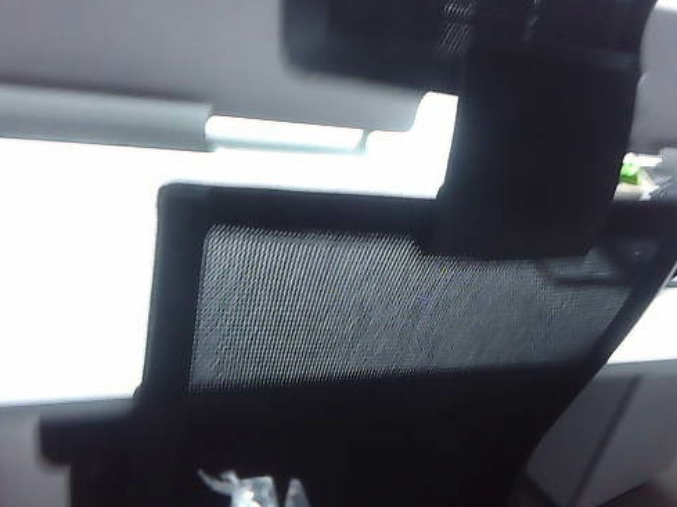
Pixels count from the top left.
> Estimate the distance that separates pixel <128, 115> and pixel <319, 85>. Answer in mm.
355
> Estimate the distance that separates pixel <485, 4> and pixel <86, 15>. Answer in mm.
745
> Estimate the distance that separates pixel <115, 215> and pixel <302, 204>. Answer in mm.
460
